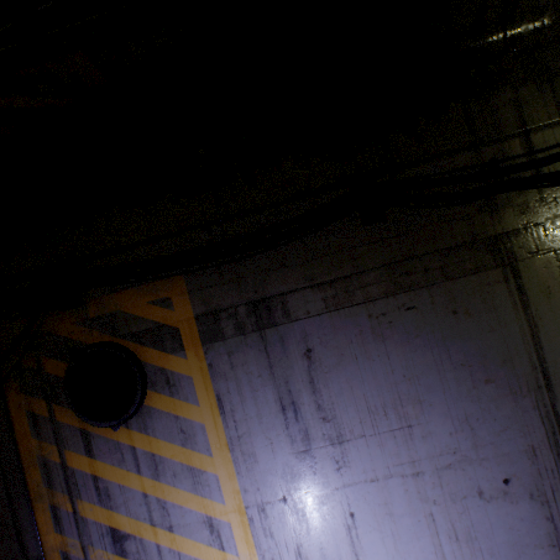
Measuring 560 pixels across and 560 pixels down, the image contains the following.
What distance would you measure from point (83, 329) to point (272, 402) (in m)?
2.00

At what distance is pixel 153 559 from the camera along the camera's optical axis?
3691 millimetres

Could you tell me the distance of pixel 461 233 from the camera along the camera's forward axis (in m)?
3.79

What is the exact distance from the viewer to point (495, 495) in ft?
12.2

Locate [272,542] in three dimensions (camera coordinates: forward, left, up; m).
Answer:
(3.70, 0.09, -2.47)

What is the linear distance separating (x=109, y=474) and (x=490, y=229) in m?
4.28

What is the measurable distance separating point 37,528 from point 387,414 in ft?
11.9

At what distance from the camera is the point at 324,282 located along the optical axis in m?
3.78

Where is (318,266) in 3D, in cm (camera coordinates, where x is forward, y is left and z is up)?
(378, -34, 12)

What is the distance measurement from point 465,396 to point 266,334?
1.88 metres

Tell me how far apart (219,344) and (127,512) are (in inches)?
74.1

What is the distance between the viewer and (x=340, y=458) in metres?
3.72

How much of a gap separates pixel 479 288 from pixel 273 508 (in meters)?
2.78

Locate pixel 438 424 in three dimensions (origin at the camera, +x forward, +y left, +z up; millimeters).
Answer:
(3735, -1416, -1321)

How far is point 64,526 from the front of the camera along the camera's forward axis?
370cm

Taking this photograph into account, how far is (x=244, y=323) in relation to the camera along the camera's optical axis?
12.3ft

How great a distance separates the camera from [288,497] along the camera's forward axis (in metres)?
3.71

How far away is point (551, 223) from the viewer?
3.79 m
